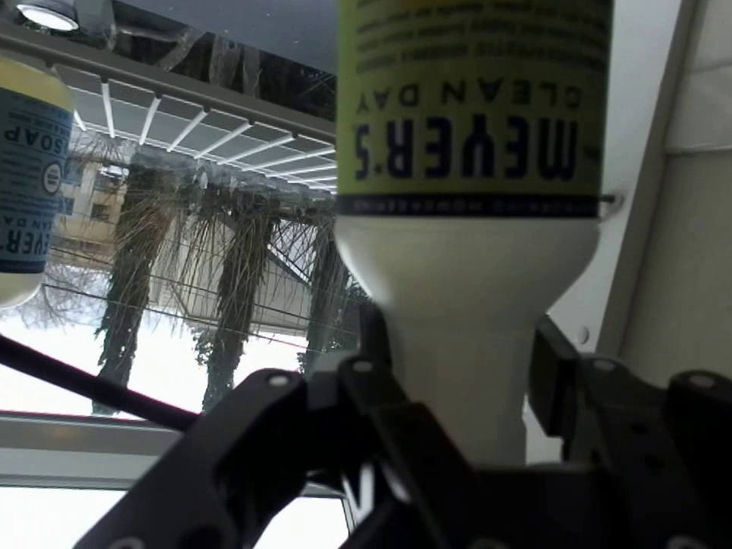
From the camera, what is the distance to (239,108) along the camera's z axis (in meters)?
0.309

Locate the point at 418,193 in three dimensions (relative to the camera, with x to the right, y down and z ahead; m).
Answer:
(0.011, -0.017, 0.118)

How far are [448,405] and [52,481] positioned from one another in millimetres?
562

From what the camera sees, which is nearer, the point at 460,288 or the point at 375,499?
the point at 375,499

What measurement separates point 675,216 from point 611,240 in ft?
0.139

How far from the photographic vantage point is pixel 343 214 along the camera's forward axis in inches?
5.28

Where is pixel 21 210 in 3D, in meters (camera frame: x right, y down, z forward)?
(-0.170, -0.032, 0.269)

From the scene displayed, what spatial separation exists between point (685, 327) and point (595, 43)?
312 mm

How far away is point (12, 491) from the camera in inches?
21.04

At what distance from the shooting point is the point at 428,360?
13.7 cm

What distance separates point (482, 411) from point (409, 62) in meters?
0.082

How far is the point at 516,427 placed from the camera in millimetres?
144

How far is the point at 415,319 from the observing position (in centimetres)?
13.5

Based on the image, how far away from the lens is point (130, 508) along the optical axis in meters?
0.083

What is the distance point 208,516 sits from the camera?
83mm

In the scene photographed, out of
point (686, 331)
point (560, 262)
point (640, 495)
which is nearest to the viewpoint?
point (640, 495)

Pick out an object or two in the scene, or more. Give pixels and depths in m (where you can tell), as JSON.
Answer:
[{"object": "rack", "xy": [188, 130], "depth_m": 0.356}, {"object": "dark cable", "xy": [20, 353]}]

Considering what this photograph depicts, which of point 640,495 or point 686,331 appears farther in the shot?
point 686,331
